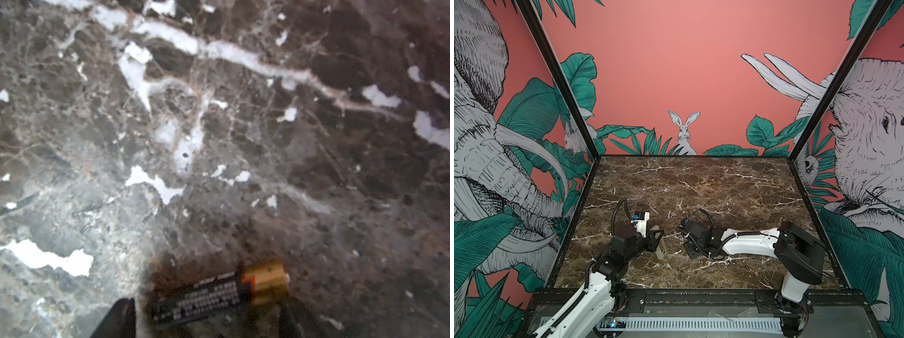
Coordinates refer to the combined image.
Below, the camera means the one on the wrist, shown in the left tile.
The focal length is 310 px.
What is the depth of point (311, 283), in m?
0.100
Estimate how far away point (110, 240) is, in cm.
10.6
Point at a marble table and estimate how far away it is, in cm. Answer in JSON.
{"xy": [197, 42], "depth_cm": 10.3}
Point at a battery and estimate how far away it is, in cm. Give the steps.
Location: (219, 299)
Edge pixels: (153, 311), (289, 278)
Size in pixels = sqrt((289 - 153)^2 + (311 - 278)^2) = 140 px
True size ≈ 4.4 cm
Distance from the camera = focal length * true size / size in pixels = 310 * 4.4 / 140 = 9.7 cm
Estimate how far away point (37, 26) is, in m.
0.108
